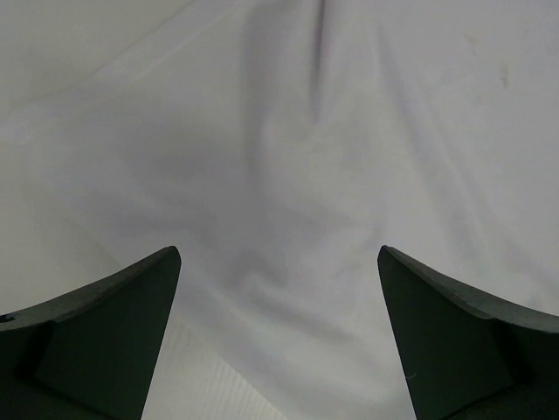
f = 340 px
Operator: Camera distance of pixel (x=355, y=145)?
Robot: 24.3 centimeters
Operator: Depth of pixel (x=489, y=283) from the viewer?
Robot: 25.5 centimeters
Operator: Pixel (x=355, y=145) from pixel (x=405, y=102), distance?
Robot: 5.2 centimeters
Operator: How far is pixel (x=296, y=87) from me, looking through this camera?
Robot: 23.9 centimeters
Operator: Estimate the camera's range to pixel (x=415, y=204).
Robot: 24.7 centimeters
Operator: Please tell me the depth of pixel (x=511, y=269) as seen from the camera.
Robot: 25.8 centimeters
